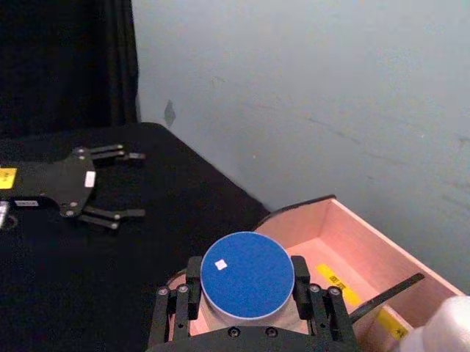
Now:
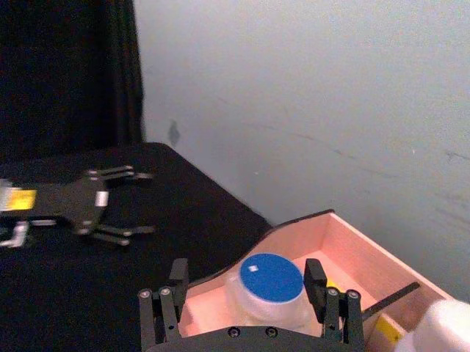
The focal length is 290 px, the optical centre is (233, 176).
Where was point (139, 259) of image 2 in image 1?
[129, 243]
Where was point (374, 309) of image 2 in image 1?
[375, 301]
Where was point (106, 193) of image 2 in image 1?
[94, 173]
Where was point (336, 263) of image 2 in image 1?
[335, 251]
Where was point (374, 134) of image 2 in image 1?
[380, 115]
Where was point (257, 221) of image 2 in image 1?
[253, 206]
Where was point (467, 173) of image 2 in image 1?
out of view
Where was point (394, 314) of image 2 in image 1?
[397, 307]
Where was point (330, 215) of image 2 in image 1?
[331, 201]
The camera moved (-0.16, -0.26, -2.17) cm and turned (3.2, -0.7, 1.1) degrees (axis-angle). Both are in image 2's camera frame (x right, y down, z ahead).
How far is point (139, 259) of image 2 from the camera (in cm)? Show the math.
In image 1: (129, 243)
Lens distortion: small
Corrected for the turn = (129, 243) rotated by (-3.2, 0.7, -1.1) degrees = (133, 262)
Disparity in x = 133 - 139 = -6 px, too small to triangulate
Depth: about 42.6 cm
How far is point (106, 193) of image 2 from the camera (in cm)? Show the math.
In image 1: (94, 173)
Lens distortion: small
Corrected for the turn = (94, 173) rotated by (-3.2, 0.7, -1.1) degrees = (98, 192)
Disparity in x = 98 - 106 = -8 px, too small to triangulate
Depth: about 32.5 cm
